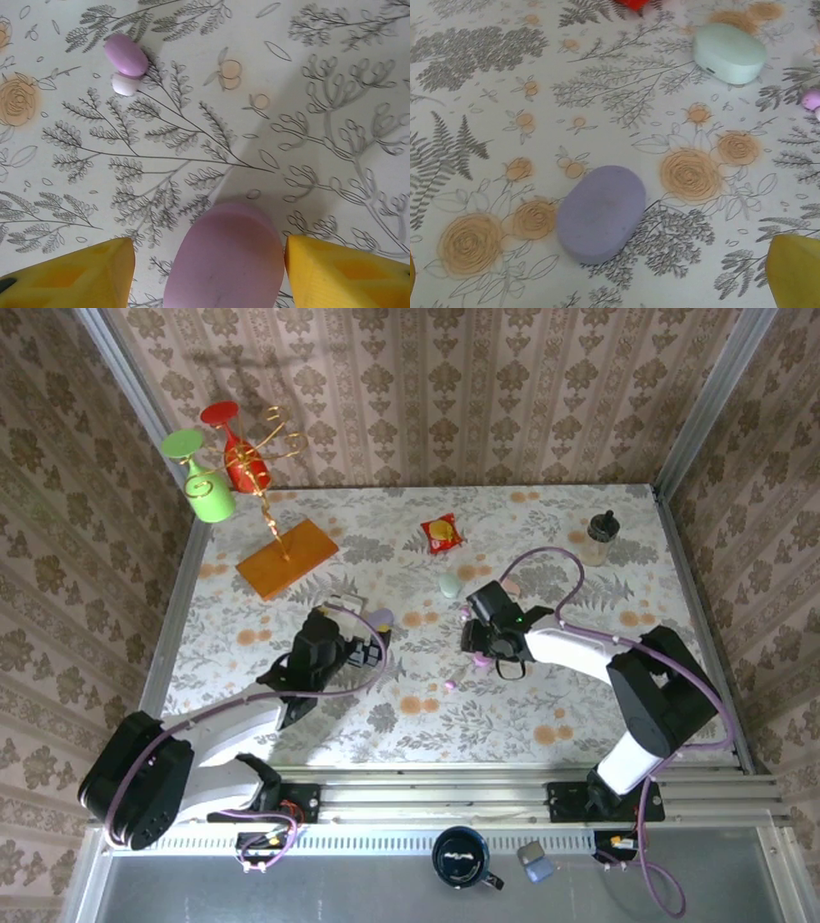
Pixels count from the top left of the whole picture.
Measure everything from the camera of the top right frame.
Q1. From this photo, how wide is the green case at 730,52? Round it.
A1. It's about 6 cm across.

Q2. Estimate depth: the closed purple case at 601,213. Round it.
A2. Its depth is about 19 cm.

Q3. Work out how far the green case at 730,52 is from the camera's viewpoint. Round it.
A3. Depth: 27 cm.

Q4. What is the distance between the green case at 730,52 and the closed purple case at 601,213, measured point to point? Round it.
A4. 17 cm or so.

